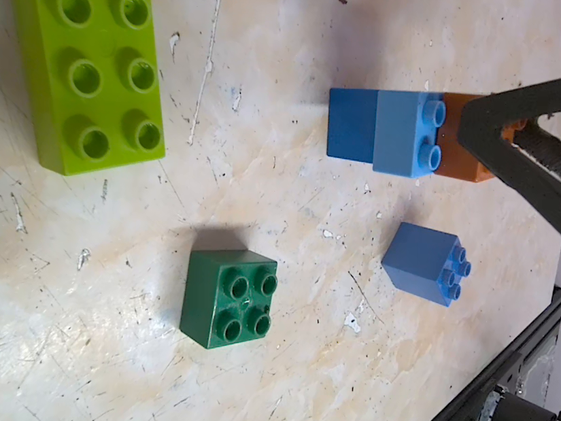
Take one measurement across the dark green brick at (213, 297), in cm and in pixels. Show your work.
Actual span ≈ 3.7 cm
Edges: (183, 293), (271, 305)
Apparent span = √((271 − 183)² + (305 − 293)²) = 89 px
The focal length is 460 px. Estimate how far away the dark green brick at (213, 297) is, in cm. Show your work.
Distance = focal length × actual span / apparent span = 460 × 3.7 / 89 = 19.1 cm
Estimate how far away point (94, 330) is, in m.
0.158
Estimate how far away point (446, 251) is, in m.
0.274
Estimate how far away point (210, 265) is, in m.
0.174
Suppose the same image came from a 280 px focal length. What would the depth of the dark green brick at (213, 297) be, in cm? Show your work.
Distance = focal length × actual span / apparent span = 280 × 3.7 / 89 = 11.6 cm
